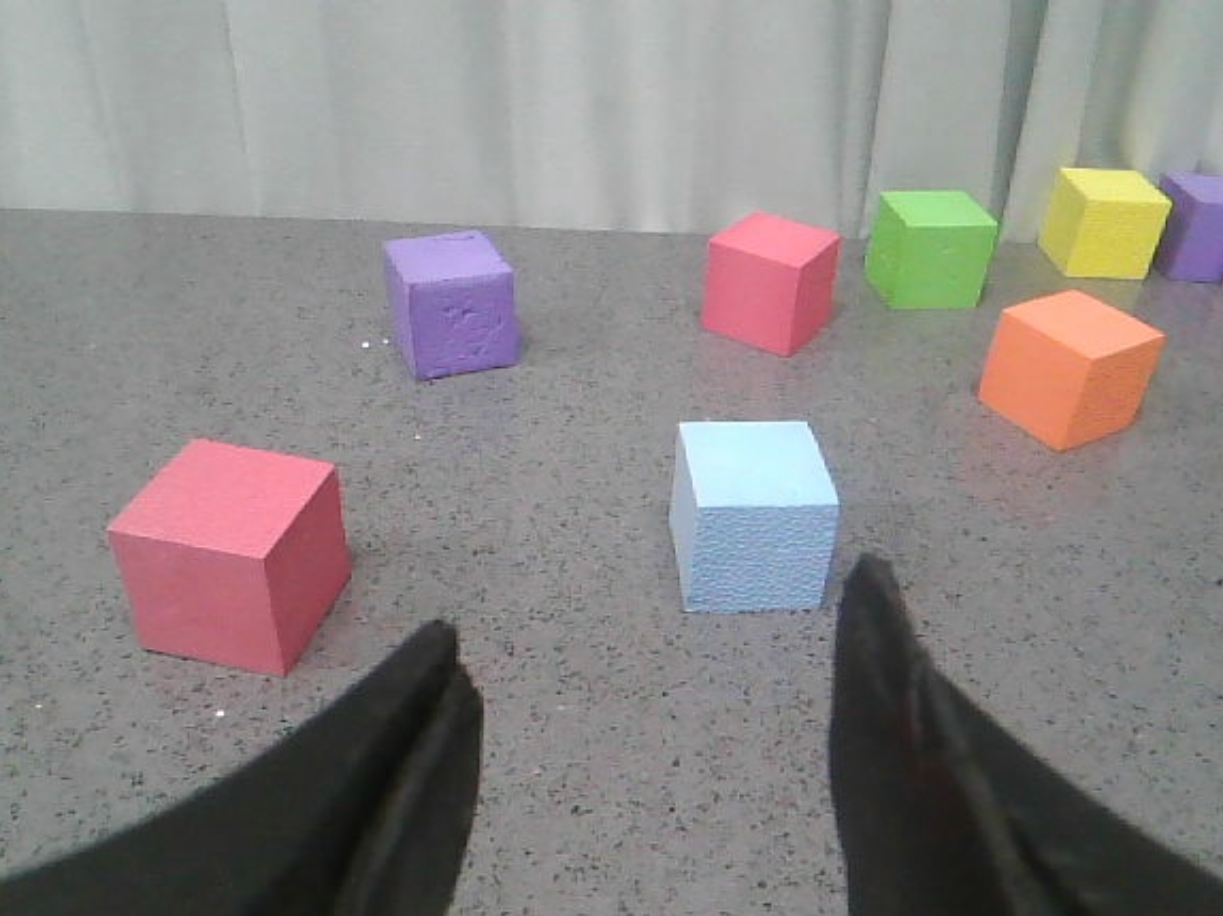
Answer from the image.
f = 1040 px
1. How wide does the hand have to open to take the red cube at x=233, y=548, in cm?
Around 9.2 cm across.
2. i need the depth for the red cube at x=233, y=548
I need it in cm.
36.8 cm, roughly.
